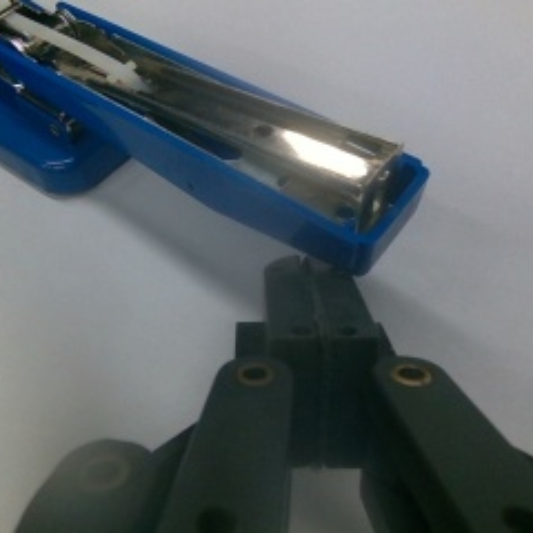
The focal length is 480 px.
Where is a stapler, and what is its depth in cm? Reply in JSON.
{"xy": [58, 92], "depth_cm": 12.0}
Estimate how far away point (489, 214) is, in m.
0.133
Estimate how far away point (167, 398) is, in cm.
10.6
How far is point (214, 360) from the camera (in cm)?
11.0
